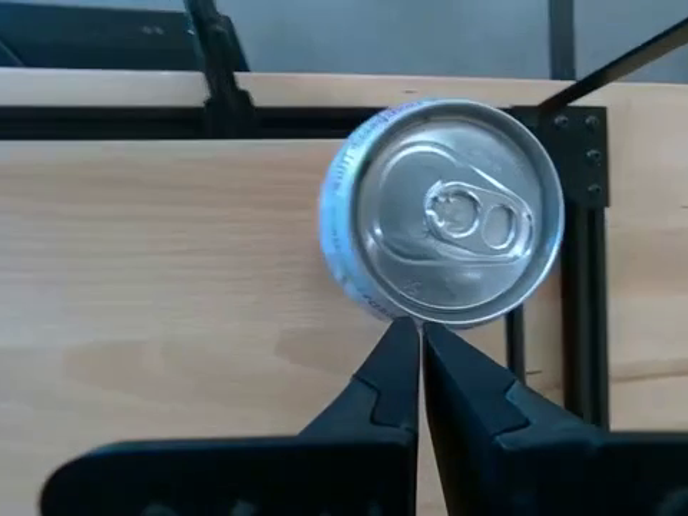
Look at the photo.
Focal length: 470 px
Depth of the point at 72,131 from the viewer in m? I'd say 0.248 meters.
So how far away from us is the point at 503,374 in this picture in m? Maybe 0.074 meters.
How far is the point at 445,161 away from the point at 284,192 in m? About 0.101 meters, straight-line.
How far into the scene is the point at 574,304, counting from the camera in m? I'd estimate 0.277 meters.
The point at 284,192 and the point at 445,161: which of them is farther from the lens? The point at 284,192 is further away.
